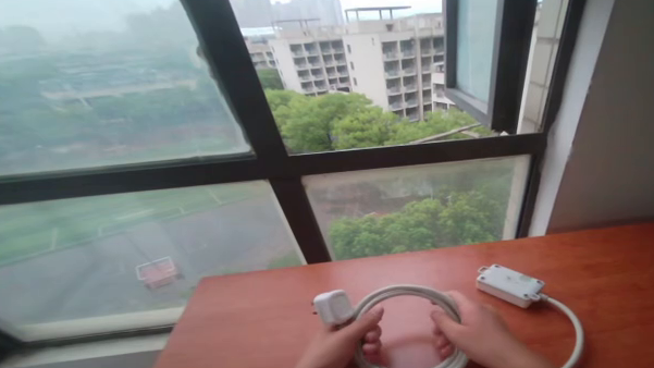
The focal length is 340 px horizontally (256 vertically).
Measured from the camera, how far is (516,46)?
23.93 inches

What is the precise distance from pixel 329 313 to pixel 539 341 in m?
0.259

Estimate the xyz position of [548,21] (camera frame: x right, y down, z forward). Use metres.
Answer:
(0.434, -0.421, 0.678)

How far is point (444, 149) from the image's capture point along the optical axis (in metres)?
0.656

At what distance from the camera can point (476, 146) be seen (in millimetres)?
653

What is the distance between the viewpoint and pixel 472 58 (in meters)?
0.889

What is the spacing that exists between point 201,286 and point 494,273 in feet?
1.533

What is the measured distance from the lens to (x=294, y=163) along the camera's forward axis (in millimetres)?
680

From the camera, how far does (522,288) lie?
0.405 m

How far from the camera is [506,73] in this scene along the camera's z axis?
63.0 cm

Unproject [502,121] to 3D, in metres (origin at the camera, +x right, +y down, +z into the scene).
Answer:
(0.356, -0.171, 0.683)

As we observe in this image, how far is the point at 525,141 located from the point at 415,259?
38.0 centimetres

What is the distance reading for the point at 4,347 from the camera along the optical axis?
1.195 m

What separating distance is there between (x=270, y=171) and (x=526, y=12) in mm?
562

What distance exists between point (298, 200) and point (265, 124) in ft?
0.678

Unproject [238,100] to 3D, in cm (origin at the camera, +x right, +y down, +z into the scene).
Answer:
(-13.0, -16.8, 62.5)

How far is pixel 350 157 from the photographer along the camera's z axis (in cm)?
67.1
